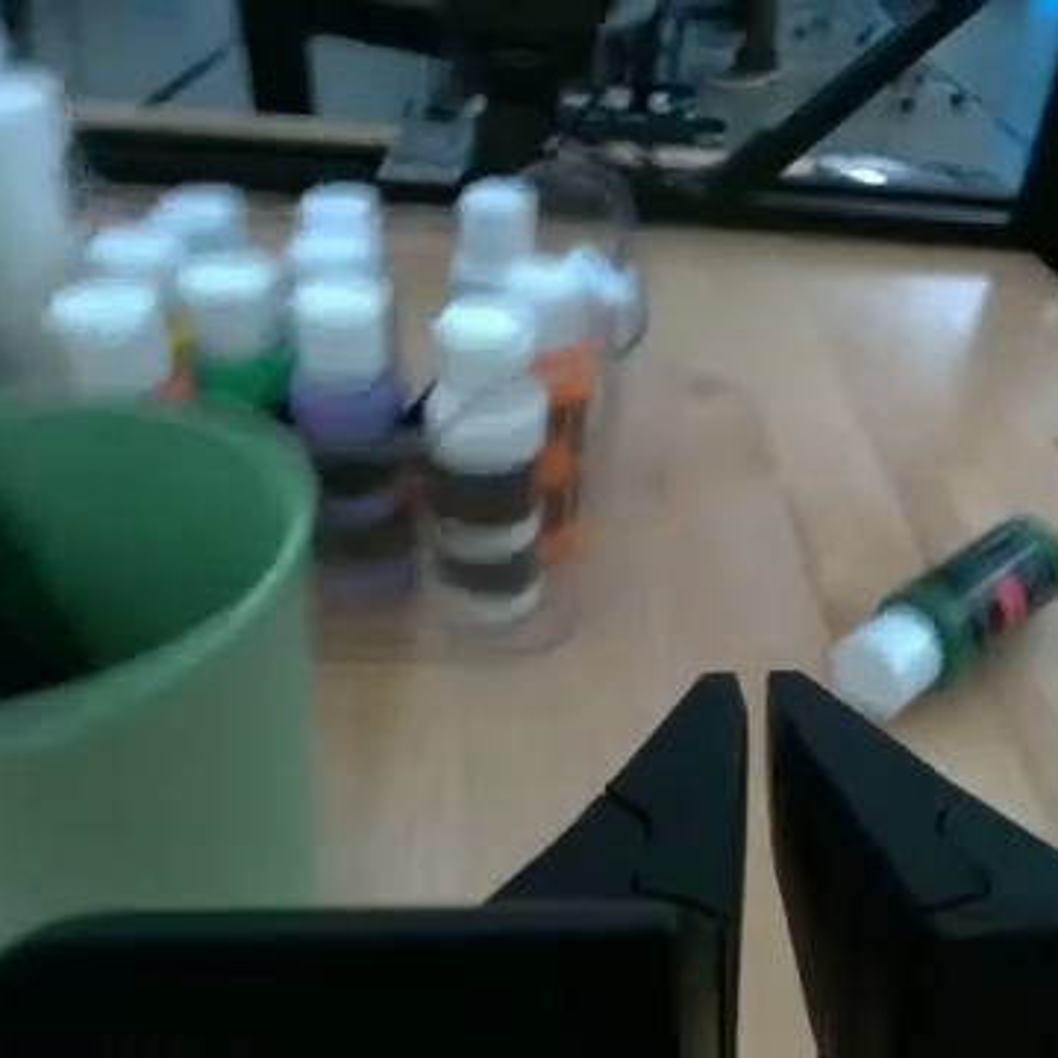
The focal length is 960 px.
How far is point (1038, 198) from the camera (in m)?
0.64
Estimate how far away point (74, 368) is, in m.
0.25
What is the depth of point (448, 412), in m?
0.26
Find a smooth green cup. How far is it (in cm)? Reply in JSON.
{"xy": [107, 794], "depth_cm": 13.7}
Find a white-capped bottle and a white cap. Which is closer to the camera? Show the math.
White-capped bottle: pixel (486, 407), depth ≈ 26.0 cm
White cap: pixel (891, 656), depth ≈ 28.7 cm
Compare the depths: 26.0 < 28.7
Closer to the camera: white-capped bottle
